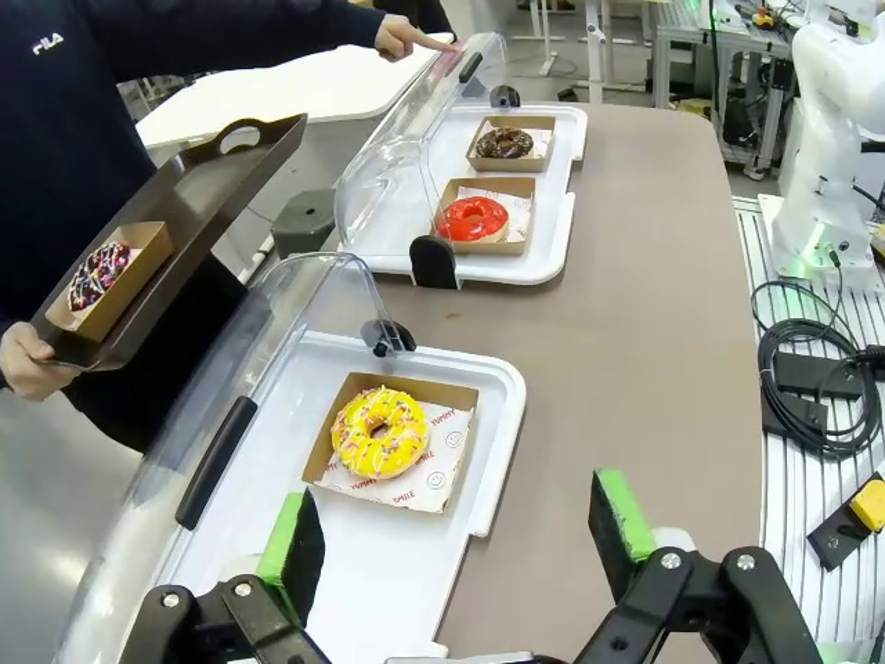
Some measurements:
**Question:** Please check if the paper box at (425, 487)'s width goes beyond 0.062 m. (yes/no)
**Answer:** yes

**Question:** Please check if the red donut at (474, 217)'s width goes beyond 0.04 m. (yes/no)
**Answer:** yes

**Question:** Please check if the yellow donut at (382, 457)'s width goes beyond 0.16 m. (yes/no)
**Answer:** no

